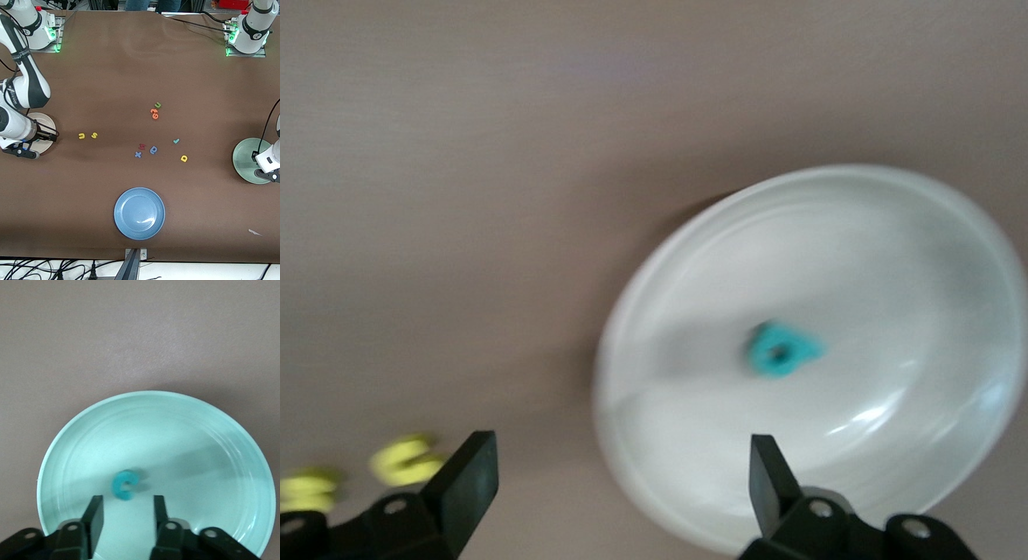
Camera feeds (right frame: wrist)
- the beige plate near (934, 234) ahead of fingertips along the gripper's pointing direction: 1.7 in.
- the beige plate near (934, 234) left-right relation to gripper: Right.
